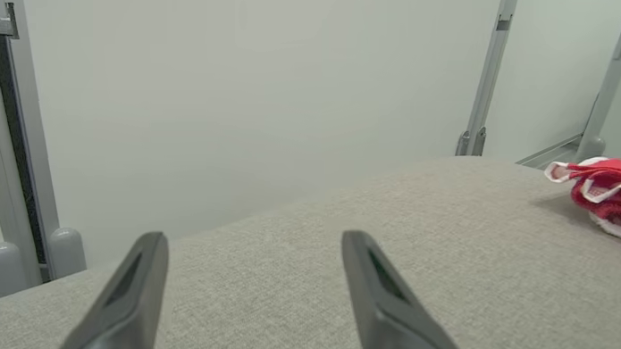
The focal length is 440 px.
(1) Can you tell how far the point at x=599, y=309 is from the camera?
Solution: About 261 millimeters.
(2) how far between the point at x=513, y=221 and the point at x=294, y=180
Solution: About 468 millimeters.
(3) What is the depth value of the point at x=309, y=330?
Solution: About 218 millimeters.
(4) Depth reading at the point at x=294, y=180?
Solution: About 798 millimeters.
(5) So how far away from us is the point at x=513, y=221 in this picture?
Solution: About 372 millimeters.
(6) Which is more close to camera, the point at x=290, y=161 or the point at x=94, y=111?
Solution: The point at x=94, y=111.
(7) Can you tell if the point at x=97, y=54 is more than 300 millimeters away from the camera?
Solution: Yep.
